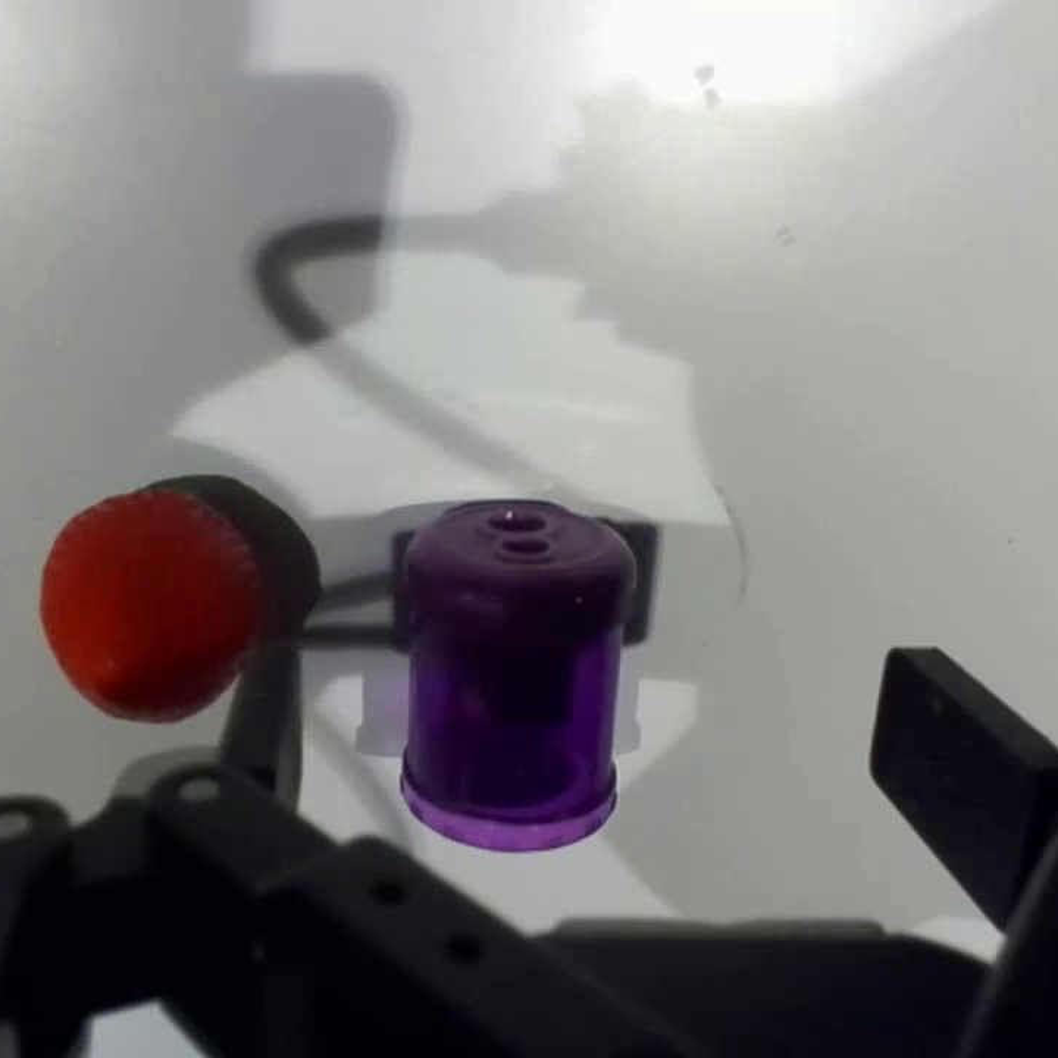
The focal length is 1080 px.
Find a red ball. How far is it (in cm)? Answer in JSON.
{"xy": [153, 575], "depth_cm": 20.1}
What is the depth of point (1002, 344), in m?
0.226
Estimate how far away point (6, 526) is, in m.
0.231
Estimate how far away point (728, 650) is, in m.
0.249
